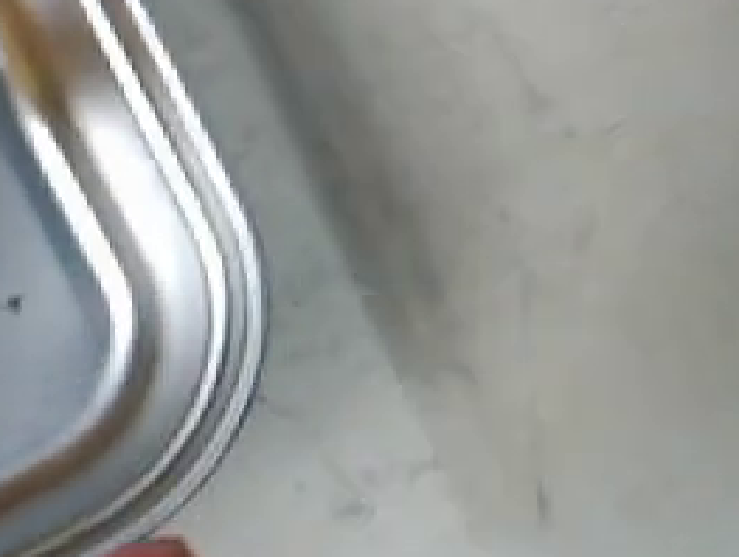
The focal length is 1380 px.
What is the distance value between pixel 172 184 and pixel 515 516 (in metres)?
0.110

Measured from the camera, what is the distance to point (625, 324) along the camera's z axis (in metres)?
0.292

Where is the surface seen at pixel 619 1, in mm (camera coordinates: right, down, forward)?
(54, -60, 297)

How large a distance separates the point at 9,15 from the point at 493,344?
0.363 ft

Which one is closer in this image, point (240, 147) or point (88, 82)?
point (88, 82)

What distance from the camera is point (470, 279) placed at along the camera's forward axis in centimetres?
28.4

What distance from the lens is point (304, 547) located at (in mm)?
271

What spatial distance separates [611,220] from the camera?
0.293m

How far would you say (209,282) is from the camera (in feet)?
0.703

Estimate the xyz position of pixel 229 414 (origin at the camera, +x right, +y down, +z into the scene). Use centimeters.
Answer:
(-2.0, 2.0, 20.7)

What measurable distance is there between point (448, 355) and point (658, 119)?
7.1 centimetres

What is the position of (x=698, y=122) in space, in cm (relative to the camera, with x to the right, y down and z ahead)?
(7.2, -3.5, 30.0)

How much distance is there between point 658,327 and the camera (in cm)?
29.4

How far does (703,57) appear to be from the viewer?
30.1 cm

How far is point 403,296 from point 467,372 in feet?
0.067

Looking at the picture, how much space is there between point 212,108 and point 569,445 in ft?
0.327

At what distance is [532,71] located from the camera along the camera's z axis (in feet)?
0.953

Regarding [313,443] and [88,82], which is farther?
[313,443]

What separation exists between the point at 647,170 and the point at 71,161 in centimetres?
11.9

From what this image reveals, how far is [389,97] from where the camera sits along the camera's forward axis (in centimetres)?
28.2
